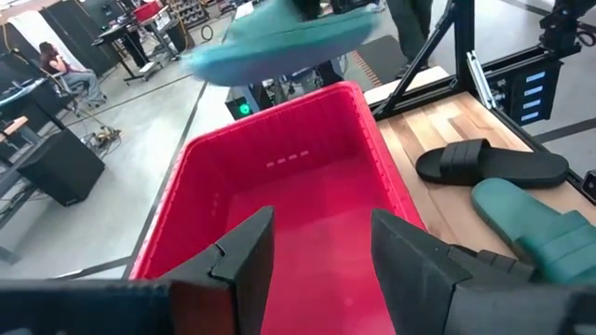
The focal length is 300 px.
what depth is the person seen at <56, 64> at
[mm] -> ~4563 millimeters
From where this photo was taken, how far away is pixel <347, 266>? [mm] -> ~561 millimeters
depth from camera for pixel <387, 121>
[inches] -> ~33.5 inches
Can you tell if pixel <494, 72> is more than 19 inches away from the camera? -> yep
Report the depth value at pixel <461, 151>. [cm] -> ~59.6 centimeters
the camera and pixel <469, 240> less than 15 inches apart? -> nope
